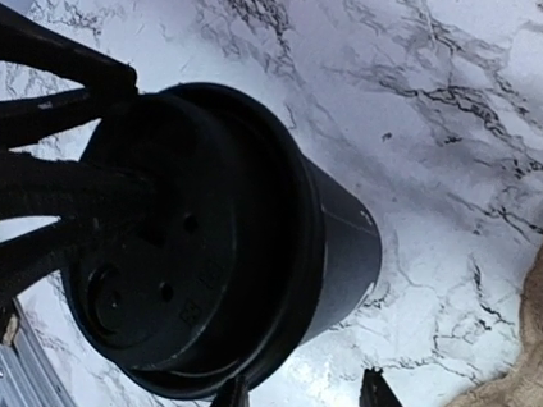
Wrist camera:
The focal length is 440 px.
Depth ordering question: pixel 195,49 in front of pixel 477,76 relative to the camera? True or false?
false
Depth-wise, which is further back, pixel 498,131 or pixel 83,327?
pixel 498,131
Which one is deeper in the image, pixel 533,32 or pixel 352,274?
pixel 533,32
